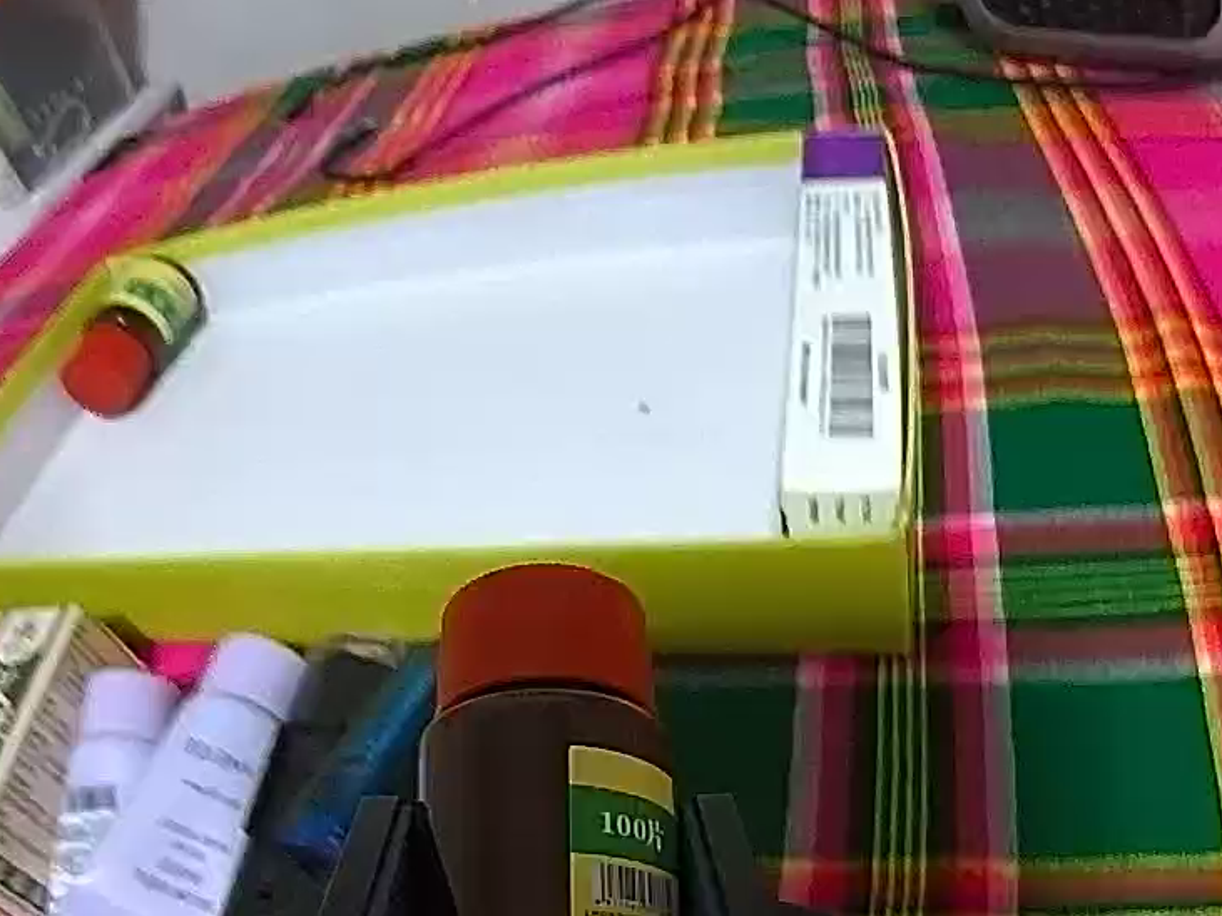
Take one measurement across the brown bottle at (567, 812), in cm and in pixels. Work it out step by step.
Physical size ≈ 2.8 cm
Edges: (425, 812), (677, 812)
Apparent size = 677 − 425 = 252 px
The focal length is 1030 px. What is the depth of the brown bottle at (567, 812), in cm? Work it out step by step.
Distance = focal length × physical size ÷ apparent size = 1030 × 2.8 ÷ 252 = 11.4 cm
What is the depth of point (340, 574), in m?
0.203
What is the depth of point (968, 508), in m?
0.203
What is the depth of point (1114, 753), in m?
0.158
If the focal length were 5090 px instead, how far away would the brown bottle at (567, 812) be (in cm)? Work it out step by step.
Distance = focal length × physical size ÷ apparent size = 5090 × 2.8 ÷ 252 = 56.6 cm
